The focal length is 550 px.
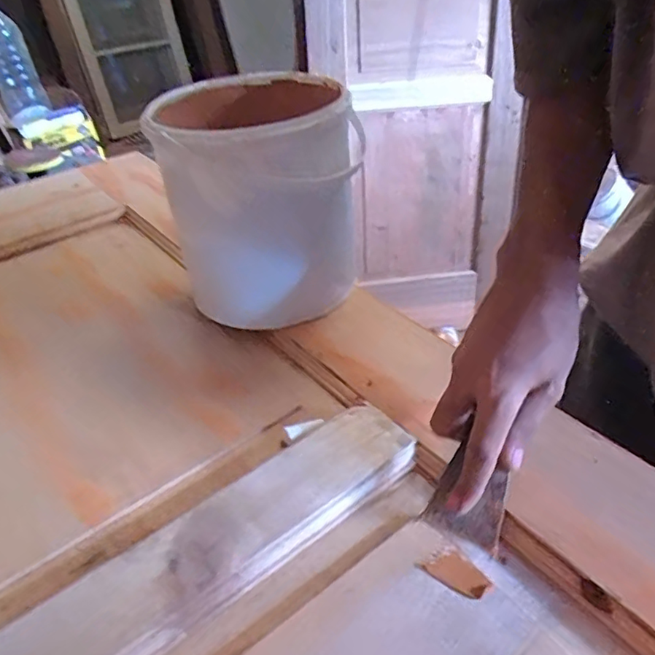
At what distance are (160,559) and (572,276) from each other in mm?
311

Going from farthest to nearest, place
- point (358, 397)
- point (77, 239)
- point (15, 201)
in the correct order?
point (15, 201) → point (77, 239) → point (358, 397)

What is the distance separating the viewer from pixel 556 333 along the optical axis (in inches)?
13.13

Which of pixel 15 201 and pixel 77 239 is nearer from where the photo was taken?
pixel 77 239

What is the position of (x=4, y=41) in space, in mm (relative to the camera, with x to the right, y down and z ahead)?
(-650, -575, 1097)

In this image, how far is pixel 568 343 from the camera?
0.338 meters

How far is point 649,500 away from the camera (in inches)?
13.86

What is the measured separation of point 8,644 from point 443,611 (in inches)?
9.78

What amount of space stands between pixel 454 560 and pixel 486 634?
44 millimetres

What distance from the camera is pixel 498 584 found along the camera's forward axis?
0.322 m

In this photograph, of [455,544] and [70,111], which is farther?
[70,111]

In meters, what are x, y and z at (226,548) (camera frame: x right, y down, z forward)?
(-0.064, 0.140, 0.345)

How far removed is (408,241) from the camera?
1.678 metres

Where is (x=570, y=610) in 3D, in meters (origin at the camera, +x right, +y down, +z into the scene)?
(0.137, 0.160, 0.309)

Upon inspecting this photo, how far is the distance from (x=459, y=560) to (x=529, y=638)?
2.15 inches

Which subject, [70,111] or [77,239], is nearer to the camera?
[77,239]

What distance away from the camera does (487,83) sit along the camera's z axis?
1.544m

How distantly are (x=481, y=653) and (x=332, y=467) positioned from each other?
14.5 centimetres

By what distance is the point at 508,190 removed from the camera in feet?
5.538

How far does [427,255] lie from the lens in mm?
1733

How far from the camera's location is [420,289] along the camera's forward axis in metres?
1.774

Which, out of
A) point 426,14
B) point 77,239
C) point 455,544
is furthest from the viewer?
point 426,14

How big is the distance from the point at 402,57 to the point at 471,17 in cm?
20.8
